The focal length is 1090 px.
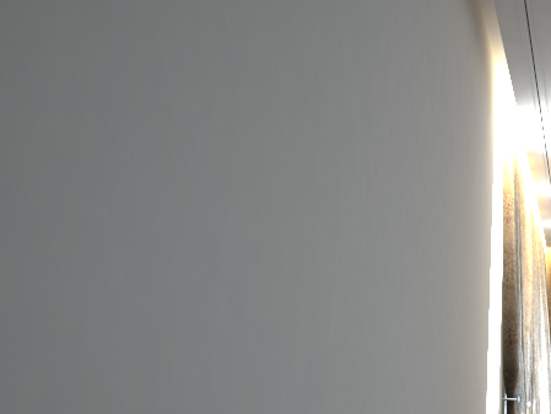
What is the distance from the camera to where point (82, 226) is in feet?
6.54

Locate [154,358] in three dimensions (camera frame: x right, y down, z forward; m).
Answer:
(-0.25, 0.32, 2.30)

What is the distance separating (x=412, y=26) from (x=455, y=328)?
262 cm

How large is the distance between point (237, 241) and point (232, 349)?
0.91ft

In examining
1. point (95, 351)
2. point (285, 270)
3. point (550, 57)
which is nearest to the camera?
point (95, 351)

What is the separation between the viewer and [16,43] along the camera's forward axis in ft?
5.85

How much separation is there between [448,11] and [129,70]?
16.3ft

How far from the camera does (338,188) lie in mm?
3936

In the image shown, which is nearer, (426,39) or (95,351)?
(95,351)

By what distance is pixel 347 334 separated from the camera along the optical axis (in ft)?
13.4

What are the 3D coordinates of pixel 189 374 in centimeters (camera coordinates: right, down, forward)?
(-20, 38, 250)

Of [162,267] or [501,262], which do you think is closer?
[162,267]

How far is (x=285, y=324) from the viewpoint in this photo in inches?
129

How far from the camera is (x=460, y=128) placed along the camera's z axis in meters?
7.56

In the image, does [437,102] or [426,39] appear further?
[437,102]

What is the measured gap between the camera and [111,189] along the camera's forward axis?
6.92ft

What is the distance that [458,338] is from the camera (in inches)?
297

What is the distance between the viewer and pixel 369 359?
178 inches

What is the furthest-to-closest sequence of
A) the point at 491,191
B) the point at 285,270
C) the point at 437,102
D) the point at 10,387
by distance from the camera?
the point at 491,191, the point at 437,102, the point at 285,270, the point at 10,387

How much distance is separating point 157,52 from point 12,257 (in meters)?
0.72

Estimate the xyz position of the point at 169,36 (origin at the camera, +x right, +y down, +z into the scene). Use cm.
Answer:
(-22, -36, 240)

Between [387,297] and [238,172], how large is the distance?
7.15 feet

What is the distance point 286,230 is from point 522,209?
29.8 feet
